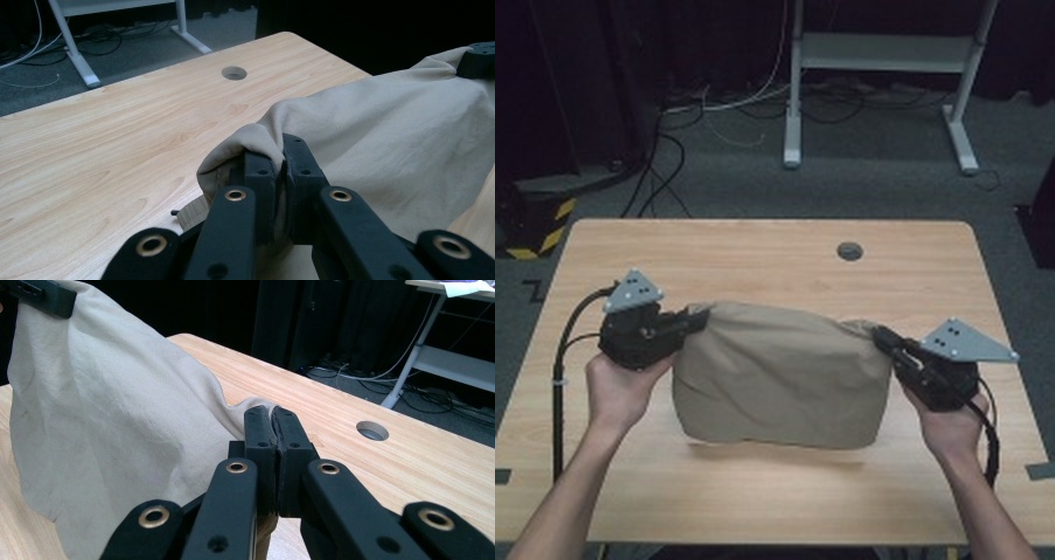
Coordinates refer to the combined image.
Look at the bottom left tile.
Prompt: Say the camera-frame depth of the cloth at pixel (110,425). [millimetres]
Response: 162

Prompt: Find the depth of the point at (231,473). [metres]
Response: 0.072

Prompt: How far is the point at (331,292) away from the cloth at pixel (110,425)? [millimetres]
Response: 1781

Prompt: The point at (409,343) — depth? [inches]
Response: 69.1

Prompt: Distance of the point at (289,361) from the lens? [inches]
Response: 64.2

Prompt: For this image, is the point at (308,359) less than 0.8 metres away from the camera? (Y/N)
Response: N

